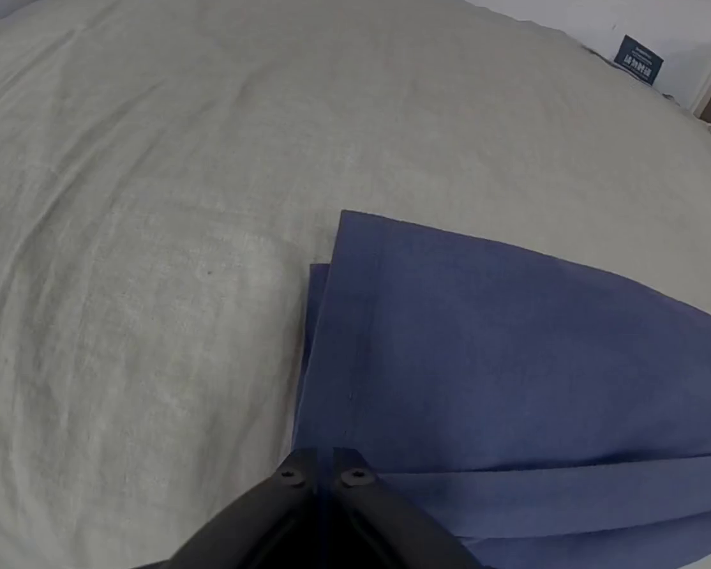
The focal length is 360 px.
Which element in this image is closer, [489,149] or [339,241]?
[339,241]

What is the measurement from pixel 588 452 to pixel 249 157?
0.23m

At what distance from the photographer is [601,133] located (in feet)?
1.11

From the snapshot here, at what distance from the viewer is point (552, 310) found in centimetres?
14.4

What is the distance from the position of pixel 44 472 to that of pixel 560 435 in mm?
200

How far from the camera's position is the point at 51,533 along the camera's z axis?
0.250 feet

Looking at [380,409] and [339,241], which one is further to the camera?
[339,241]

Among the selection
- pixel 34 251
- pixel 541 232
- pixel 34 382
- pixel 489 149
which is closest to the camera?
pixel 34 382

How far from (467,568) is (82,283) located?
6.83 inches

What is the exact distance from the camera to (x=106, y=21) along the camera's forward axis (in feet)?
1.07

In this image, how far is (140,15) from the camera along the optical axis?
1.111ft

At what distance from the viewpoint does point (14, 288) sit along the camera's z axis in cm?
12.1

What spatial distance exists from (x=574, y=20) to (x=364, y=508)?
127.5cm

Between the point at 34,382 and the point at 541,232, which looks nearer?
the point at 34,382

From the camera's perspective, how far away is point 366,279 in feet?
0.47

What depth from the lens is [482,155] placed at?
242mm

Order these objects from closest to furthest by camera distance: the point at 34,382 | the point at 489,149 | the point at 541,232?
the point at 34,382 → the point at 541,232 → the point at 489,149

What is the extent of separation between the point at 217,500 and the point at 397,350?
83 mm

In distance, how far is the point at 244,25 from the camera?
323 millimetres

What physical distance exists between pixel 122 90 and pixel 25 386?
238 mm

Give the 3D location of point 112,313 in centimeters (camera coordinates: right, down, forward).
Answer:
(-10.1, 1.2, 12.8)

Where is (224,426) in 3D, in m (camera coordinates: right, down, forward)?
(-0.045, 0.050, 0.115)

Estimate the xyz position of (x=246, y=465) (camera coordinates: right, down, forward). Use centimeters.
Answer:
(-3.7, 6.2, 11.0)
